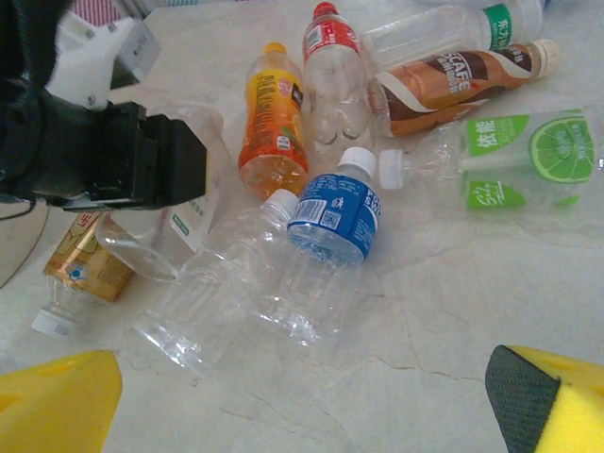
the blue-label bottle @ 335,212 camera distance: 26.0 cm.
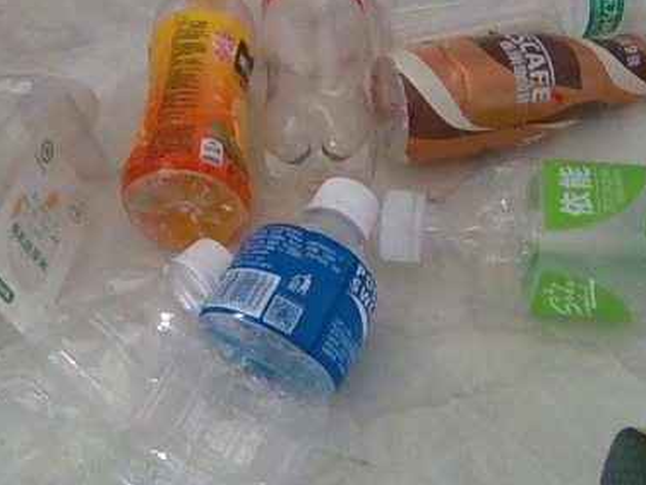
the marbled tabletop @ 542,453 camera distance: 27.7 cm.
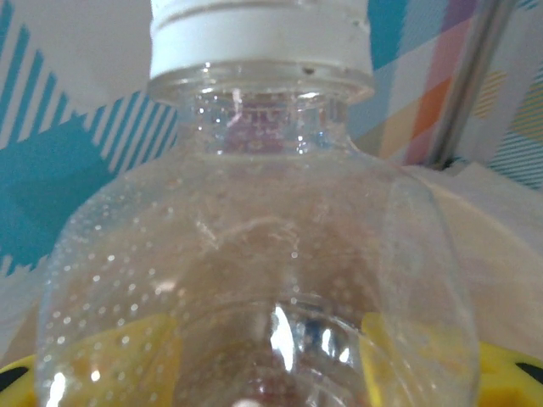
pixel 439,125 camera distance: 60.5 cm.
